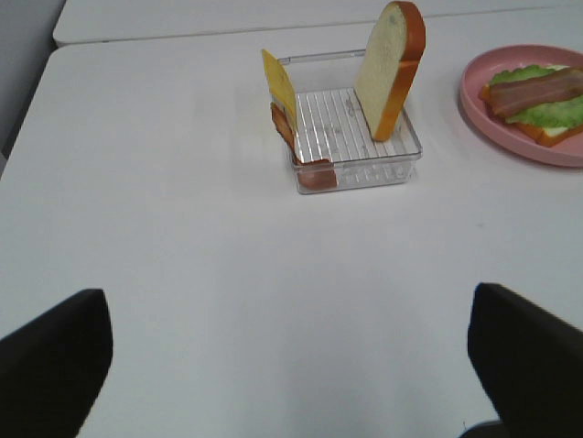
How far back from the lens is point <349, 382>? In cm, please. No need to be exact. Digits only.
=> 37
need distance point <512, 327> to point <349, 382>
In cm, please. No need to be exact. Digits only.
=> 28
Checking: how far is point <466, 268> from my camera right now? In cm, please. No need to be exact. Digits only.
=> 43
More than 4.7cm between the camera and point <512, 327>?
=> Yes
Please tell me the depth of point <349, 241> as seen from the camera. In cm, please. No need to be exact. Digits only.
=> 45
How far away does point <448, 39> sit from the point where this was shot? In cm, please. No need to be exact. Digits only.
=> 66
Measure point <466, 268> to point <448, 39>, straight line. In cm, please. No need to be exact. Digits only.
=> 39
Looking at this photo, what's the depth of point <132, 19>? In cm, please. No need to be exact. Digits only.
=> 70
